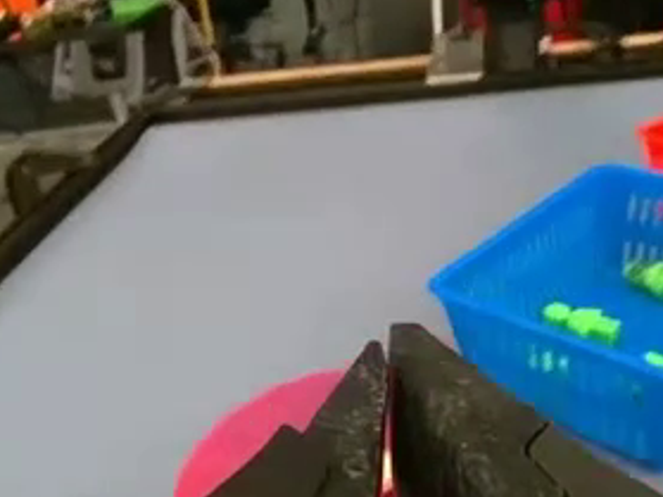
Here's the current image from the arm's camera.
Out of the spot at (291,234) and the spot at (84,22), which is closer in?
The spot at (291,234) is closest.
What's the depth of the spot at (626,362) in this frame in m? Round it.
I'd say 0.26m.
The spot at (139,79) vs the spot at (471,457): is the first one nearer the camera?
No.
